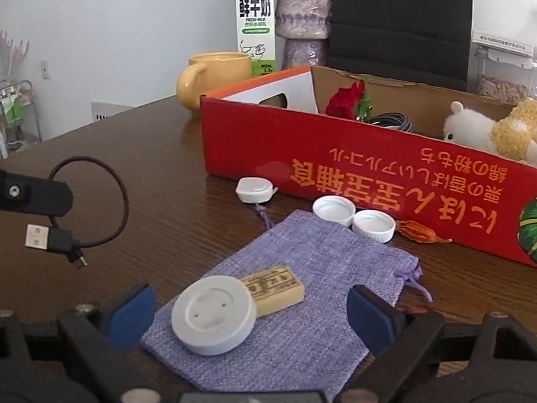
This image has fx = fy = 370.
Prompt: From this photo, how wide is the white round lid at (x=213, y=316)? Roughly is fine.
Response: 4 centimeters

Prompt: For the log: distance between the box at (x=263, y=126) and the white round lid at (x=213, y=316)? Roughly is fine.
Response: 16 centimeters

Prompt: Which object lies further away from the lens, the box at (x=263, y=126) or the white round lid at (x=213, y=316)?
Response: the box

